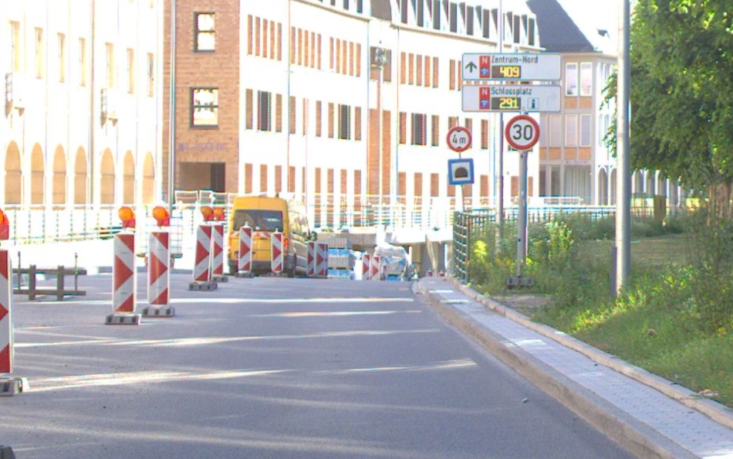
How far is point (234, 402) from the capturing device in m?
20.3

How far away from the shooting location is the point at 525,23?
56.1 metres

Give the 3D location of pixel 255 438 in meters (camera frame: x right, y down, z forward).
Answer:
(-0.73, 1.36, 17.39)

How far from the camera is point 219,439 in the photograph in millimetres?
17350

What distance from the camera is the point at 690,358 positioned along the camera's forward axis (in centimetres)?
2074

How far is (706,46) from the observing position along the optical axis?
191 ft

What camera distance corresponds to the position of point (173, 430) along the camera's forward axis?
18029 millimetres

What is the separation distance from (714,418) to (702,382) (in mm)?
2475

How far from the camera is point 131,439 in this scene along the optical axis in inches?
688

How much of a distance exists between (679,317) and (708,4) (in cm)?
2893

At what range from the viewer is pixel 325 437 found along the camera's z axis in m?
17.4

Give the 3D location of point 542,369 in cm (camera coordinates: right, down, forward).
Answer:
(159, 126, 2386)

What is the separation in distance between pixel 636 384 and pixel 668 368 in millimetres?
761

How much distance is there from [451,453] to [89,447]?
2231 millimetres

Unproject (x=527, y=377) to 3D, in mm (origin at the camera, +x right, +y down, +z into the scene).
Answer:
(1404, 1285, 23071)

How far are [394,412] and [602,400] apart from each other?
1598 millimetres

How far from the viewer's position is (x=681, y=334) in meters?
23.3
